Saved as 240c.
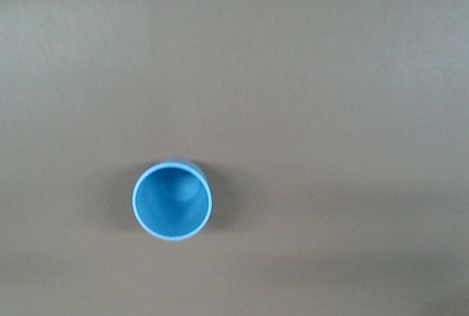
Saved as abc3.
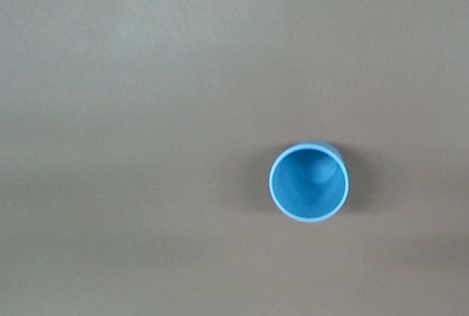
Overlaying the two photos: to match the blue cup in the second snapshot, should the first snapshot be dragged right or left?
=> right
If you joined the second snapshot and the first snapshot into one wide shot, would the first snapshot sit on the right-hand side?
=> yes
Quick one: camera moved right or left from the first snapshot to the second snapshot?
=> left
